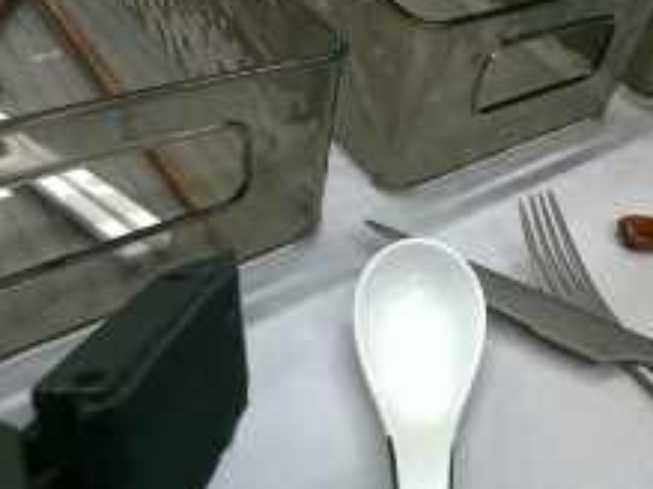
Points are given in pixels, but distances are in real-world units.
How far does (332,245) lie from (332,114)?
54mm

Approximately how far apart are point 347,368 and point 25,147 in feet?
0.348

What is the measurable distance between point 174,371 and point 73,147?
0.102 meters

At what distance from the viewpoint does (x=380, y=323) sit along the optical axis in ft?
0.671

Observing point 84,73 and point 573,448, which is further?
point 84,73

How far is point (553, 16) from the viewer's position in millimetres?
239

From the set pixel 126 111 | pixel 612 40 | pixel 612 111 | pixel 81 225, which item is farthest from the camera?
pixel 612 111

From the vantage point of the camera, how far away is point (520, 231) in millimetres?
256

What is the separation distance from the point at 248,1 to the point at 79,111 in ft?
0.321

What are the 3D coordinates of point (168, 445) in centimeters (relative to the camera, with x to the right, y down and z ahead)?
(-1.7, 2.2, 7.6)

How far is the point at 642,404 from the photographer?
0.657 feet

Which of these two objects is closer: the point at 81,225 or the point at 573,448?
the point at 573,448

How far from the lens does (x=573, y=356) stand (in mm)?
213

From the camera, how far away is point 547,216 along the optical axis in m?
0.261

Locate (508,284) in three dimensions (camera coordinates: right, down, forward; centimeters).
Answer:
(6.5, 1.4, 22.4)

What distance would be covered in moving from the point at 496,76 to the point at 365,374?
204mm

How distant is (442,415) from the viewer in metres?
0.184

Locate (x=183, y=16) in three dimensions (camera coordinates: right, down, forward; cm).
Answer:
(-5.9, -9.6, 28.5)

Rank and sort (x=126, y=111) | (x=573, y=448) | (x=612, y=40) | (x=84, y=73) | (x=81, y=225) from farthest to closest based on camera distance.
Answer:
(x=84, y=73) → (x=612, y=40) → (x=81, y=225) → (x=573, y=448) → (x=126, y=111)

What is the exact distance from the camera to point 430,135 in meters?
0.248

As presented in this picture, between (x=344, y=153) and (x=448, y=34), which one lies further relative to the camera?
(x=344, y=153)

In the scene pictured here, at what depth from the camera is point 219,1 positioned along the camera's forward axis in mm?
252

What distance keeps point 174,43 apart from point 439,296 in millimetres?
176
